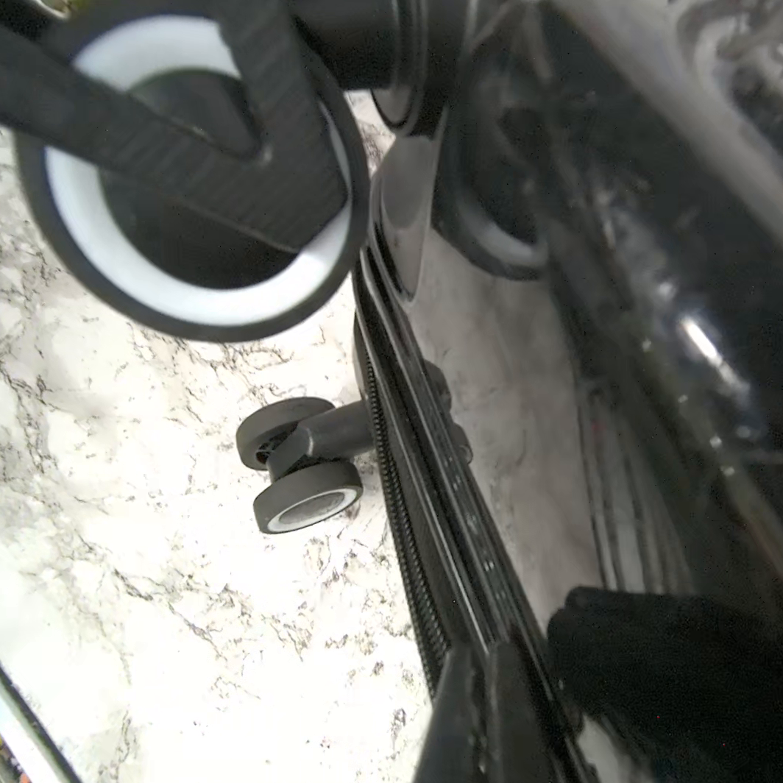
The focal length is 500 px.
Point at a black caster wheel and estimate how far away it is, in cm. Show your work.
Pixel: (311, 494)
Endpoints: (255, 516), (359, 476)
Span in pixels = √((359 - 255)² + (516 - 476)²) = 111 px
Physical span ≈ 5.5 cm
Depth = focal length · physical span / span in pixels = 500 · 5.5 / 111 = 24.8 cm
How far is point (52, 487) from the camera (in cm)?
31.4
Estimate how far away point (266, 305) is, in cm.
9.5
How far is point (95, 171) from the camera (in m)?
0.075
